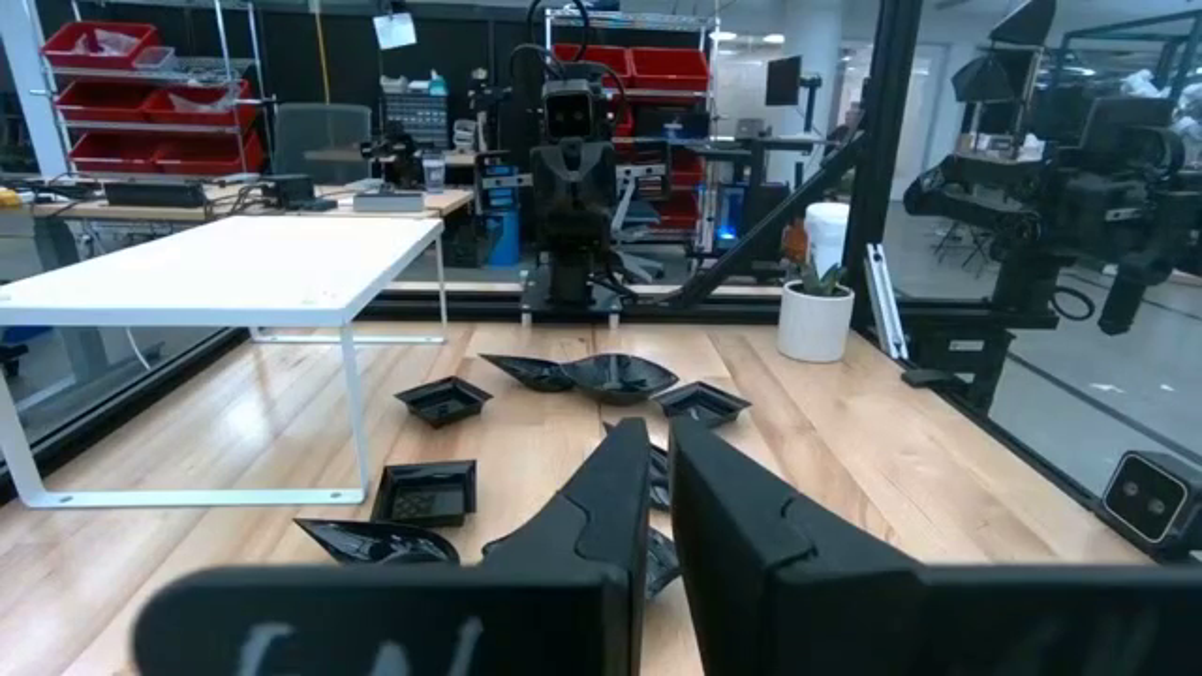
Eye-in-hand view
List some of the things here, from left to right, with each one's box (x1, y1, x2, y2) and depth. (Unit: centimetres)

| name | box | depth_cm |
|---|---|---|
| white folding table | [0, 216, 447, 509] | 40.1 |
| red storage bin | [56, 81, 154, 122] | 300.9 |
| red storage bin | [68, 131, 158, 173] | 310.5 |
| red storage bin | [143, 81, 255, 128] | 305.4 |
| red storage bin | [154, 131, 265, 177] | 319.8 |
| black leaf-shaped dish | [295, 518, 460, 565] | 32.9 |
| black square dish | [370, 460, 475, 528] | 39.3 |
| black square dish | [394, 376, 492, 428] | 53.9 |
| black leaf-shaped dish | [479, 353, 573, 392] | 58.2 |
| black leaf-shaped dish | [562, 353, 678, 406] | 57.0 |
| red storage bin | [629, 47, 708, 92] | 347.5 |
| black monitor | [764, 54, 802, 107] | 321.8 |
| potted plant | [778, 254, 855, 362] | 65.6 |

